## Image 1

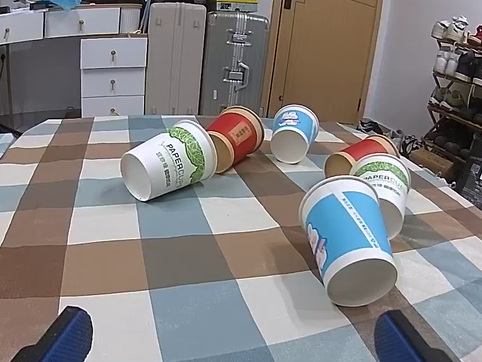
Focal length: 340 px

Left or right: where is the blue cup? Right.
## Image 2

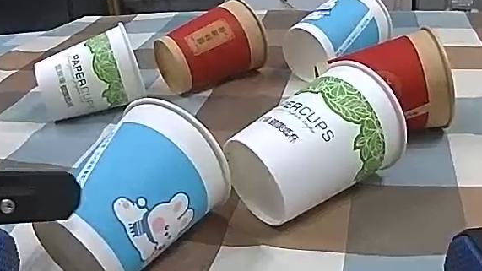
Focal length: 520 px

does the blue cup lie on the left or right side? Left.
